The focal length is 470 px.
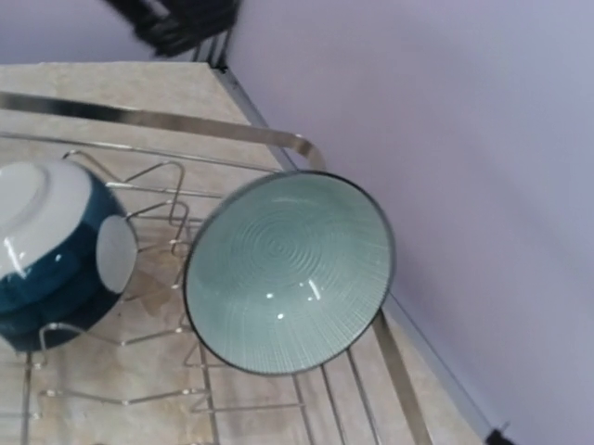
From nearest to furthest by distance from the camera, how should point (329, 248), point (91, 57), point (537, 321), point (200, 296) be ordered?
1. point (200, 296)
2. point (329, 248)
3. point (537, 321)
4. point (91, 57)

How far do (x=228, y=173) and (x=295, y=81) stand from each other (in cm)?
14.5

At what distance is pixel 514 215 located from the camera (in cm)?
33.9

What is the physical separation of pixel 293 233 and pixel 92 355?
0.528 ft

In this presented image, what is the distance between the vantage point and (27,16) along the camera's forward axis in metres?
0.482

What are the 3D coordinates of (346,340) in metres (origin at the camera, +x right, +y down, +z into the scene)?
(0.030, 0.066, 0.260)

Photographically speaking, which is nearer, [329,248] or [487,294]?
[329,248]

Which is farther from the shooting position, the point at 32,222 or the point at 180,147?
the point at 180,147

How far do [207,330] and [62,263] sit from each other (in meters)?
0.080

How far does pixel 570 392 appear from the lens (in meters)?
0.320

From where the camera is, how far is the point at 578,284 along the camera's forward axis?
305 mm

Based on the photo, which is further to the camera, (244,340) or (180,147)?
(180,147)

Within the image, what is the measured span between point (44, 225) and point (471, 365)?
35.7 cm

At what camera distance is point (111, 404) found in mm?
278

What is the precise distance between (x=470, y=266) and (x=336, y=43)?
0.256 meters

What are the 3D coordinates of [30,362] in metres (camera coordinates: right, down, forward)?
(-0.165, 0.088, 0.269)

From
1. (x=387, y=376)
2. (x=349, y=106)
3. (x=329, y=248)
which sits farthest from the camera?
(x=349, y=106)

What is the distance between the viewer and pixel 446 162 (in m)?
0.382

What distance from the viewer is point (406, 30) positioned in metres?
0.388

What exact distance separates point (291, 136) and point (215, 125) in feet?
0.183

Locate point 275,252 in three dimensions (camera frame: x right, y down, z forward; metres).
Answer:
(-0.010, 0.017, 0.265)

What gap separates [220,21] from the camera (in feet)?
0.446

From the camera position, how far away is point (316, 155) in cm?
34.6
